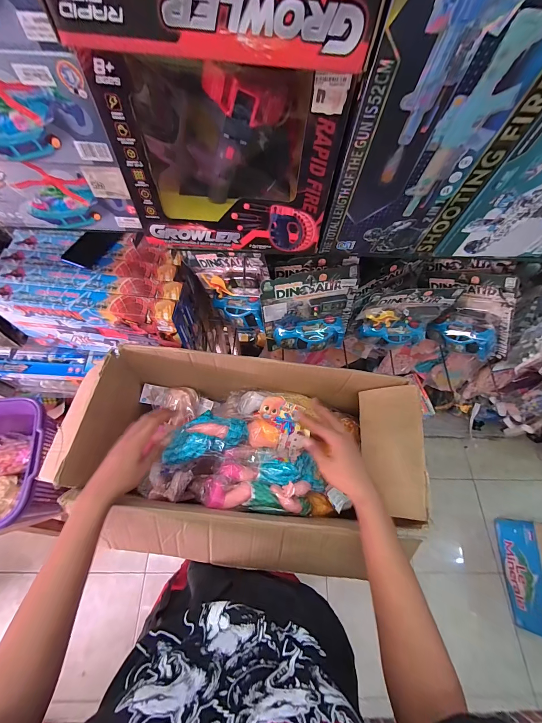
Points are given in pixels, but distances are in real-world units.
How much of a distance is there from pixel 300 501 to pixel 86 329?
0.621 meters

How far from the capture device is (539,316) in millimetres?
693

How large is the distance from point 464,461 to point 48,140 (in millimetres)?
1861

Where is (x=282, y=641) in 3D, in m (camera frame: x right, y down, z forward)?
(0.013, 0.316, 0.333)

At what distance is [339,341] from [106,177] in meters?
0.500

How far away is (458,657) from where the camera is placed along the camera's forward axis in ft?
3.957

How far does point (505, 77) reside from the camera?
0.258m

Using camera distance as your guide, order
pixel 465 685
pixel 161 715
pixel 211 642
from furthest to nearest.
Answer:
pixel 465 685
pixel 211 642
pixel 161 715

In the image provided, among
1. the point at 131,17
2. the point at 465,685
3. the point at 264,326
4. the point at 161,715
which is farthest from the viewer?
the point at 465,685

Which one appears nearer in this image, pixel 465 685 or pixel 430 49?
pixel 430 49

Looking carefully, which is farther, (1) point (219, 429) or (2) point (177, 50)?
(1) point (219, 429)

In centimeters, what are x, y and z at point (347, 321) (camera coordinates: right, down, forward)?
(17.6, -9.3, 68.2)

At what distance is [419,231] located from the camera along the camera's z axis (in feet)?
1.380

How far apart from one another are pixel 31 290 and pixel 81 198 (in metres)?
0.358

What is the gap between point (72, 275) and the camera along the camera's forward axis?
65.0 centimetres

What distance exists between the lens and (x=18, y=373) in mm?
909

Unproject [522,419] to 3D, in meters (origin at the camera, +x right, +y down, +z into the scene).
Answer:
(1.072, 0.246, 1.255)

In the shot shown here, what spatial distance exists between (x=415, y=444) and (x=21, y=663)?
643 millimetres

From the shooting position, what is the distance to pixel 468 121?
0.289 metres

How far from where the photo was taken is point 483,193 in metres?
0.366

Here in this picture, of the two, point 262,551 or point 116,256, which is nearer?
point 262,551

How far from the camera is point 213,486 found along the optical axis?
588 millimetres

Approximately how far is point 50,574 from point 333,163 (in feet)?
2.065
